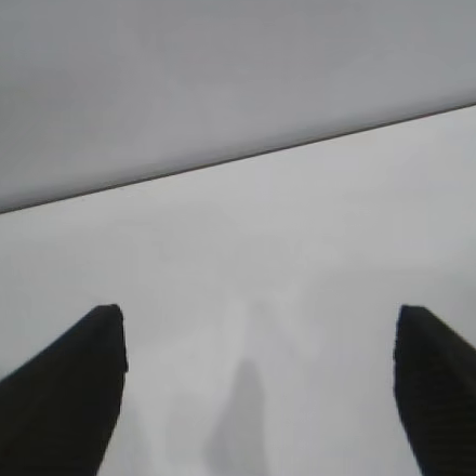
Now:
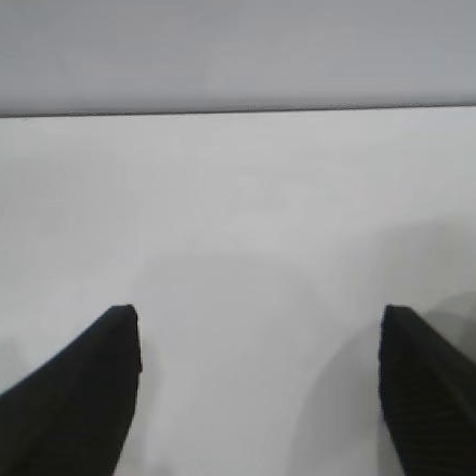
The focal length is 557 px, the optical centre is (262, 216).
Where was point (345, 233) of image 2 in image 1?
[472, 237]
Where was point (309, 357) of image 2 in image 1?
hidden
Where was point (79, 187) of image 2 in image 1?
[182, 238]
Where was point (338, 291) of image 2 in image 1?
[472, 304]
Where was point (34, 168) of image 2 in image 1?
[138, 227]
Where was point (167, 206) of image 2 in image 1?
[270, 241]
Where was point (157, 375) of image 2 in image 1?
[283, 419]
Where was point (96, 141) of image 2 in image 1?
[193, 189]
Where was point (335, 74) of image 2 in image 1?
[429, 67]
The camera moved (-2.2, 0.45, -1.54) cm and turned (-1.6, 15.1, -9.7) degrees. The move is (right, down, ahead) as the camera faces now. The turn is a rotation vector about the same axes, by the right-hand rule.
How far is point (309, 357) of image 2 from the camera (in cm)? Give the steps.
Match in image 1: hidden, so can't triangulate
Depth by eye ≈ 29.7 cm
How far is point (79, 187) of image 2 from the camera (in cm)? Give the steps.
Match in image 1: (182, 238)
Lens distortion: small
With the camera's turn undone = (182, 238) rotated by (1.6, -15.1, 9.7) degrees = (22, 196)
Parallax in x = 22 - 79 = -57 px
Pixels from centre = 22 - 262 = -240 px
Depth = (focal length × move right - pixels from centre × move ahead) / parallax = (557 × (-2.2) - (-240) × (-1.54)) / (-57) = (-1225.4 - 369.6) / (-57) = -1595 / (-57) = 28.0 cm
